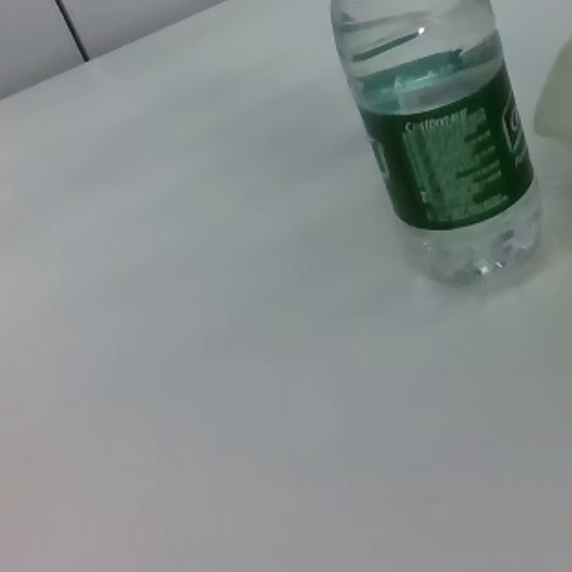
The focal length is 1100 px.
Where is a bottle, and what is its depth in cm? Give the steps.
Location: (417, 41)
Endpoints: (348, 78), (497, 35)
Size in the image = √((497 - 348)² + (78 - 35)²) = 155 px
Physical size ≈ 5.7 cm
Distance from the camera = focal length · physical size / size in the image = 1100 · 5.7 / 155 = 40.5 cm
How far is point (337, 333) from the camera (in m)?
0.449
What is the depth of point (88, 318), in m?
0.516
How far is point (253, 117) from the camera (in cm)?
65.4
